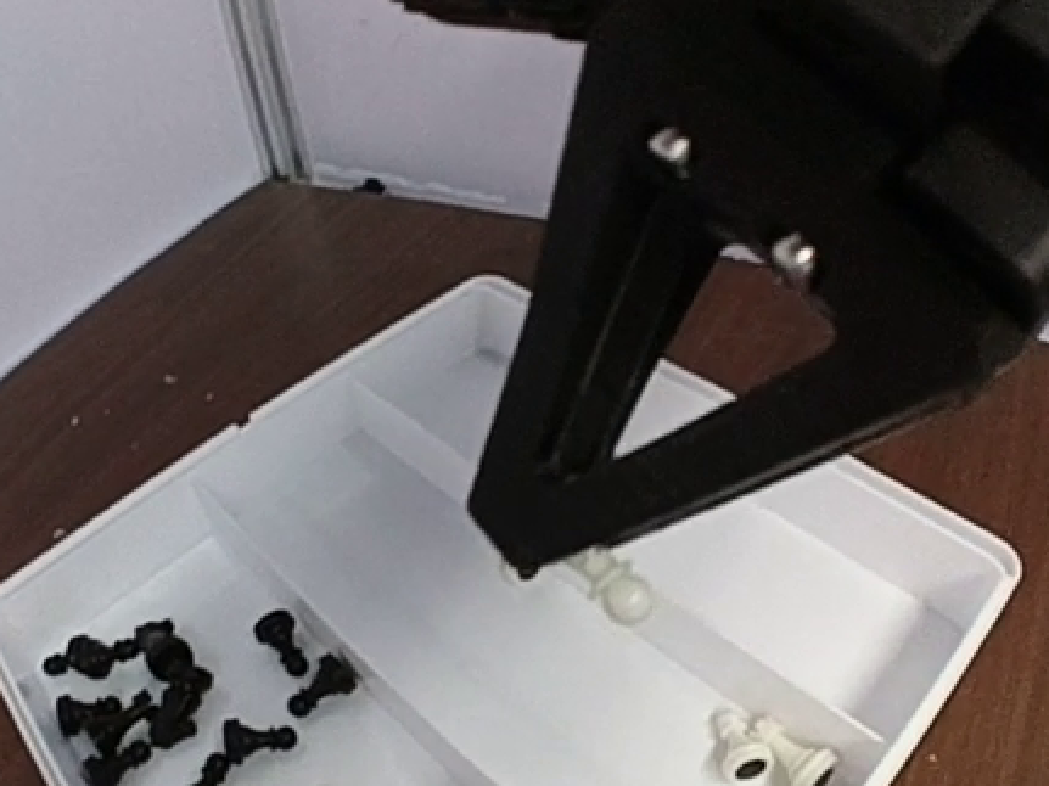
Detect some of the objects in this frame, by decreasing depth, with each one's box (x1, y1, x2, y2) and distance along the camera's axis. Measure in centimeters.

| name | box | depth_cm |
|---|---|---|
| black chess piece | [253, 608, 309, 679] | 28.2 |
| black chess piece | [44, 635, 122, 679] | 27.4 |
| black chess piece | [134, 621, 200, 684] | 27.3 |
| black chess piece | [287, 655, 358, 718] | 26.6 |
| black chess piece | [148, 681, 202, 749] | 25.9 |
| black chess piece | [56, 696, 124, 737] | 25.6 |
| black chess piece | [83, 691, 158, 754] | 25.1 |
| black chess piece | [224, 718, 297, 767] | 24.9 |
| white chess piece | [713, 708, 774, 784] | 22.9 |

